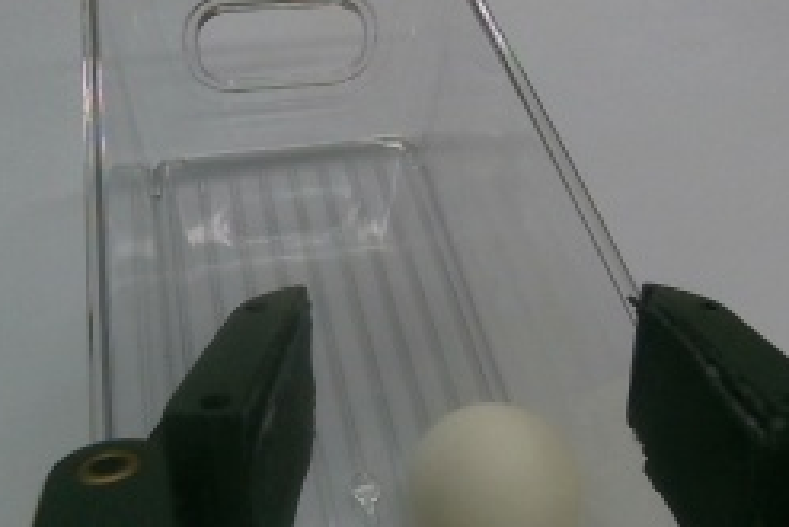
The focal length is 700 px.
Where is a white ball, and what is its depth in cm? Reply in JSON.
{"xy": [493, 464], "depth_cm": 14.9}
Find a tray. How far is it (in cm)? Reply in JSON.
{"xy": [327, 154], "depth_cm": 24.6}
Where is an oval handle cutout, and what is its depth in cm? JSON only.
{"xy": [295, 36], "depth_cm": 22.2}
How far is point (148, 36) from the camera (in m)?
0.19
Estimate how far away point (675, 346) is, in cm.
8.8
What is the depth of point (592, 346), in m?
0.21
